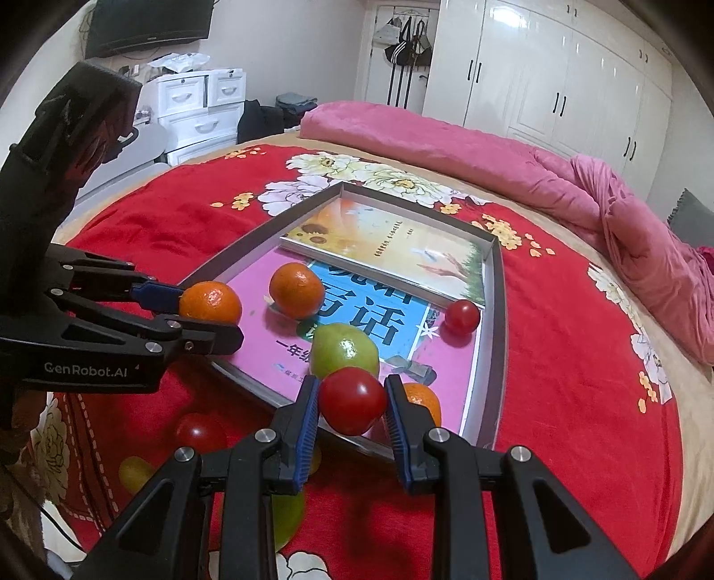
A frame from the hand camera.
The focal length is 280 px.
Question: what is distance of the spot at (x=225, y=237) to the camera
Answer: ~26.7 cm

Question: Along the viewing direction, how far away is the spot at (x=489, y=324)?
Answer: ~21.8 cm

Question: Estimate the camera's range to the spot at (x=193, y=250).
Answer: ~26.3 cm

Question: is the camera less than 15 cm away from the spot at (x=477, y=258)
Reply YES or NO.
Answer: NO

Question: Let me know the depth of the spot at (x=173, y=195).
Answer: ~32.2 cm

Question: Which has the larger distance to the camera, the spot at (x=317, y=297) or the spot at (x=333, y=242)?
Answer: The spot at (x=333, y=242)

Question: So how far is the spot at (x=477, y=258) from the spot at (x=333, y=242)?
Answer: ~16.8 cm

